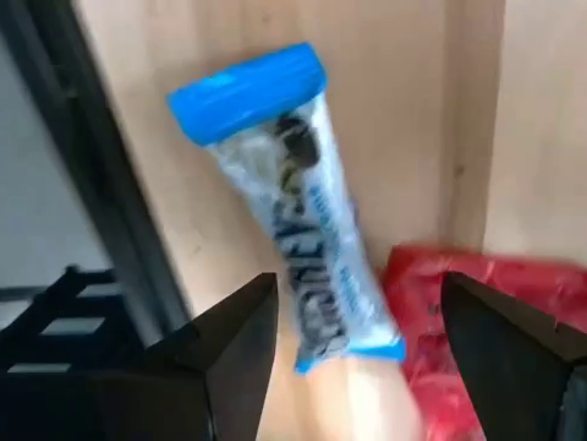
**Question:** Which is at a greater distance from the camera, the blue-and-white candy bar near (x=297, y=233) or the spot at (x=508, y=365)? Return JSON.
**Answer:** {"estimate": "blue-and-white candy bar near (x=297, y=233)"}

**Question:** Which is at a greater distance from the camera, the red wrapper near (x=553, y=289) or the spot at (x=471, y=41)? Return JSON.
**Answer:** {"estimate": "red wrapper near (x=553, y=289)"}

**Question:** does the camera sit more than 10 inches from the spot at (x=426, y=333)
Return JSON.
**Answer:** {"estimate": false}

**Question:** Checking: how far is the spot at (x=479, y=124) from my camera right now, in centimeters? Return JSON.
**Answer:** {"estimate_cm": 9.2}

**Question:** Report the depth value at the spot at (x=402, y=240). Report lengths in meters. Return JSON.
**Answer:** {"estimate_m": 0.112}

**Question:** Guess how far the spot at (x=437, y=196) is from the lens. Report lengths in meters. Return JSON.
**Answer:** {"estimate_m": 0.103}

